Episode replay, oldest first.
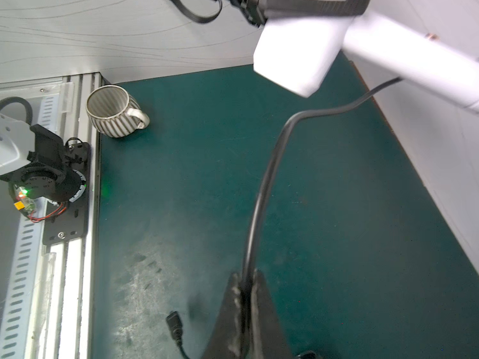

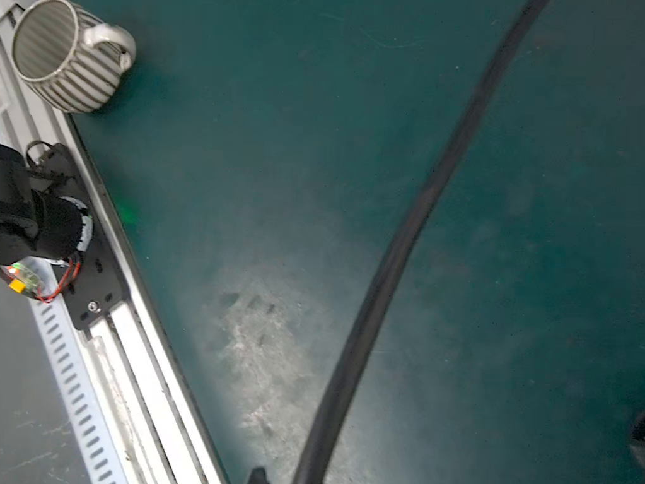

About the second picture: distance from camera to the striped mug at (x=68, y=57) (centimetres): 42
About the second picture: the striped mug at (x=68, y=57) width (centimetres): 12
